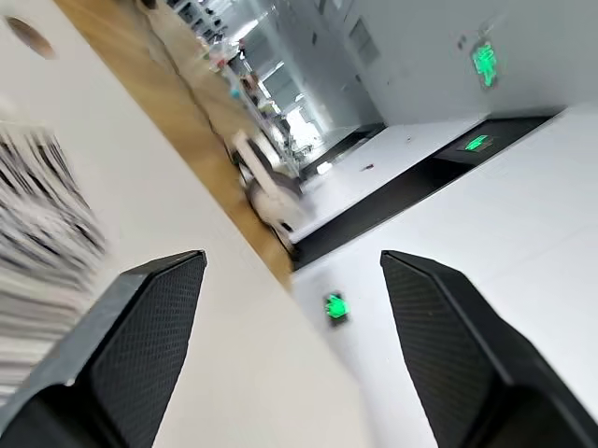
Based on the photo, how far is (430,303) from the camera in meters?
0.07

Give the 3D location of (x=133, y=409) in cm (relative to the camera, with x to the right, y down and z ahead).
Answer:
(-3.6, 3.6, 6.2)

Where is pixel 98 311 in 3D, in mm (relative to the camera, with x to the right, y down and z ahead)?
(-42, 15, 61)

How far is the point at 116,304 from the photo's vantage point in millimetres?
62

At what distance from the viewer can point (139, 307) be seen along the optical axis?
0.06 m

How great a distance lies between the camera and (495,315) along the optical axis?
0.06 m

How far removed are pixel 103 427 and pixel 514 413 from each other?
0.08 m

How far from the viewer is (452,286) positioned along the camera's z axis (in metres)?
0.07

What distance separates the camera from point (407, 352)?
3.29 inches

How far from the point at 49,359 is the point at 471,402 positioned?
82 millimetres

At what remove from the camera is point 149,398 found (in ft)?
0.22

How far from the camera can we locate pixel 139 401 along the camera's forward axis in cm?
6.3

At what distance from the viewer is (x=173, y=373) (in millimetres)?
78

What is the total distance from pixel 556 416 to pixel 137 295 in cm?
8.0

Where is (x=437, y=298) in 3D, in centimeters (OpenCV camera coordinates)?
(3.3, 1.3, 6.7)
